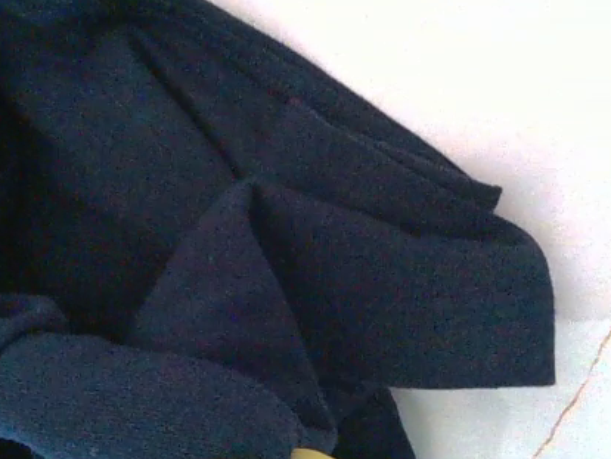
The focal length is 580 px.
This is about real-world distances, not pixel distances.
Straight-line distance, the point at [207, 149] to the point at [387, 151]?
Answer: 5.2 cm
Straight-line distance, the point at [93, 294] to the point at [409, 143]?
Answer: 10.4 cm
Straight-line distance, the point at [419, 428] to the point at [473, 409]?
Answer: 1.6 cm
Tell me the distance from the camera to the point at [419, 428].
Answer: 16.3 cm
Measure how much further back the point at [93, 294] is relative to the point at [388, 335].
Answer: 2.8 cm
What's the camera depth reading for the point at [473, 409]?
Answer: 15.9 cm
